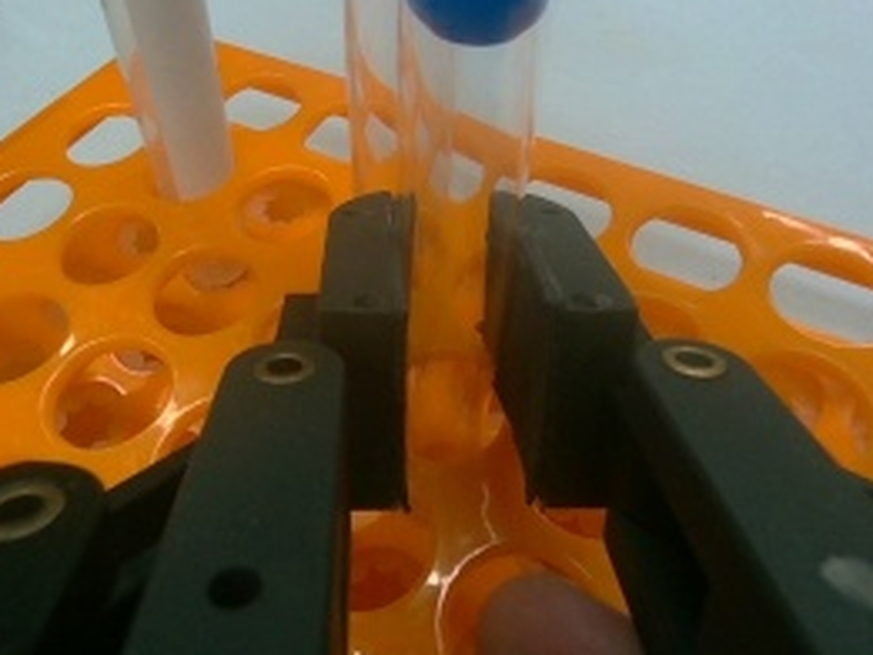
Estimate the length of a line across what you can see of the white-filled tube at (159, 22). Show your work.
Physical size ≈ 1.6 cm
Edge pixels: (110, 37), (206, 8)
Apparent size = √((206 − 110)² + (37 − 8)²) = 100 px
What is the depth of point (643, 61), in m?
0.235
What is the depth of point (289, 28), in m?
0.262
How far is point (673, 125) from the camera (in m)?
0.214
